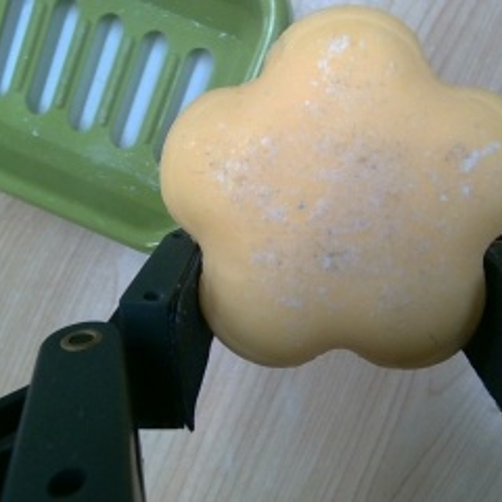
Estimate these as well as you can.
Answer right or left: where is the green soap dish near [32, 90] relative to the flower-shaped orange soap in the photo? left
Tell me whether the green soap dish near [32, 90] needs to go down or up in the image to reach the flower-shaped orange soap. down
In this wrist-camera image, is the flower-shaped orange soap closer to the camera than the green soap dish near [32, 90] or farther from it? closer
